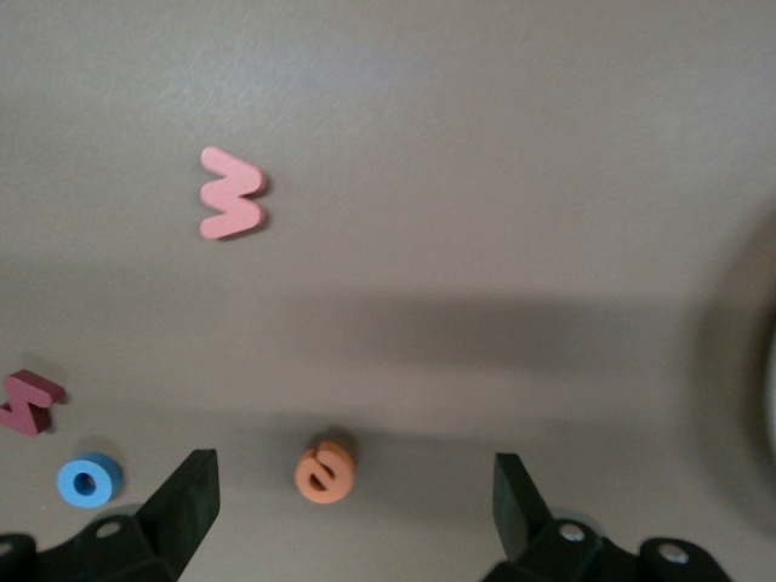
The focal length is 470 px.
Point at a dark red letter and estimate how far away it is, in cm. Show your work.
Location: (30, 404)
Edges: (16, 429), (40, 375)
Apparent span = sqrt((40 - 16)^2 + (429 - 375)^2) = 59 px
Actual span ≈ 2.5 cm
Distance from the camera = focal length * actual span / apparent span = 470 * 2.5 / 59 = 19.9 cm
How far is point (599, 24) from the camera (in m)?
0.180
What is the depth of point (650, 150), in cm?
18.9
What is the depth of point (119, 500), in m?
0.221
